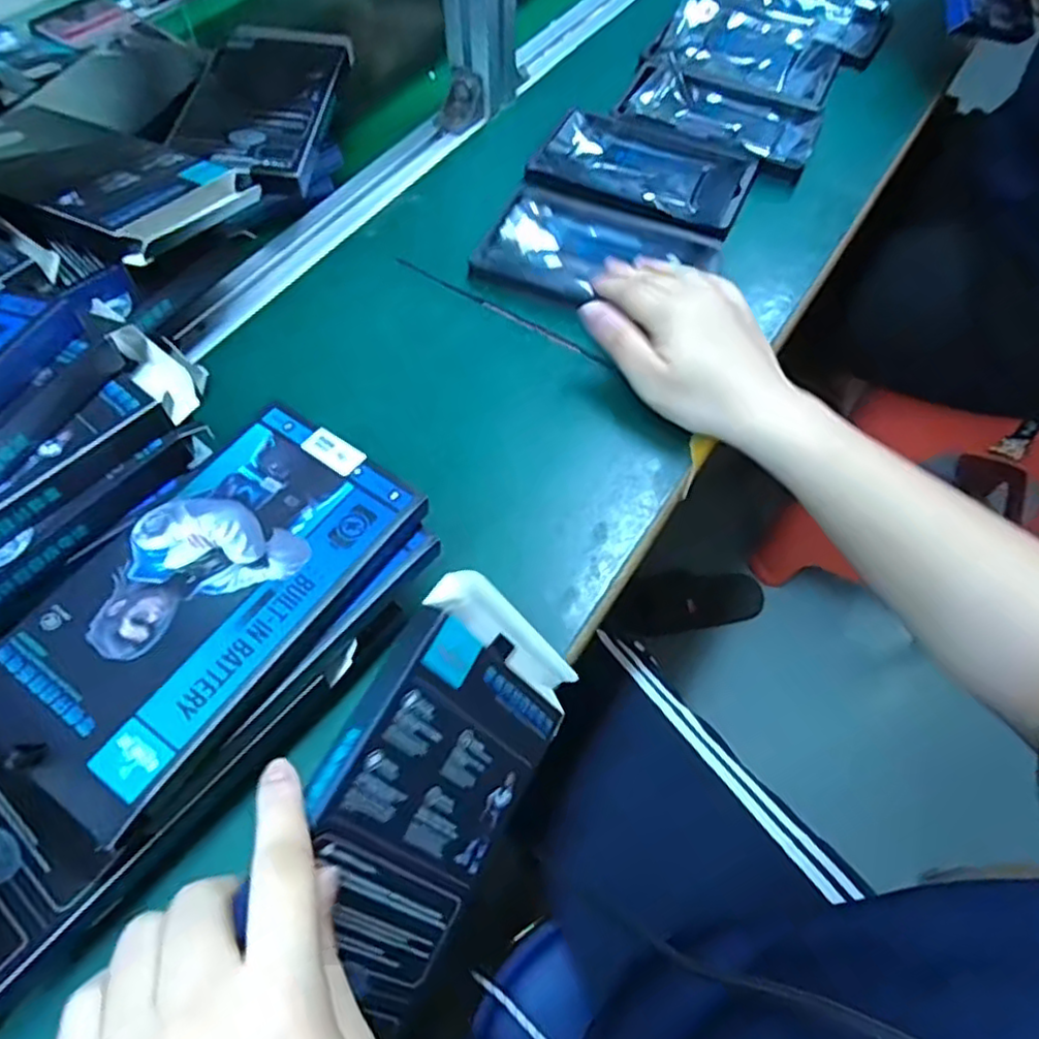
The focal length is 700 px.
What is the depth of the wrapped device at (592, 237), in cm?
49.1
